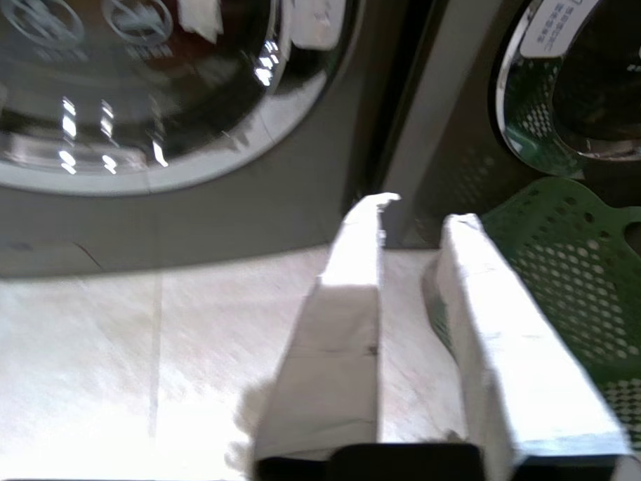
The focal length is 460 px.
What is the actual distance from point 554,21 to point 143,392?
2.714 ft

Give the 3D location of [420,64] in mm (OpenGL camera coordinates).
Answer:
(122, 215, -551)

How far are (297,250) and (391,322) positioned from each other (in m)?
0.240

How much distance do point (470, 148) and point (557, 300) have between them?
1.348 feet

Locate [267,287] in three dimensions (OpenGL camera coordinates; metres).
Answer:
(-0.102, -0.093, -0.918)

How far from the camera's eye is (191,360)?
852 millimetres

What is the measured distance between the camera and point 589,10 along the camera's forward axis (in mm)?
433

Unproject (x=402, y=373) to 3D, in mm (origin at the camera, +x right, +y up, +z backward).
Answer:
(158, -257, -864)

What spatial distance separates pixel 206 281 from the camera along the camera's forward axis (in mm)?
911

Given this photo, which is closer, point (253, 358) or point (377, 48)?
point (377, 48)

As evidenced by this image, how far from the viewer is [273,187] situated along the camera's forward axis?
713mm

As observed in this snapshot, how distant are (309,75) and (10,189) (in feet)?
1.344

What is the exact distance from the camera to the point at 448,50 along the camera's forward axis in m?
0.511

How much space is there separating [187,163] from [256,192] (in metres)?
0.123

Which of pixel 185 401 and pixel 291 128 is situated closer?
pixel 291 128

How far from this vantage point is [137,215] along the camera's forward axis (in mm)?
714

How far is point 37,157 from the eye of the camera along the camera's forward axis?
58.2 centimetres

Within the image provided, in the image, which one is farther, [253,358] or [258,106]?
[253,358]

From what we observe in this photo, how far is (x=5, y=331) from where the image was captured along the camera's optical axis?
0.860 m

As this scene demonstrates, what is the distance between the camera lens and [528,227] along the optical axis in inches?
32.54

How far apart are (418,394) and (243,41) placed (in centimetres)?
67.6
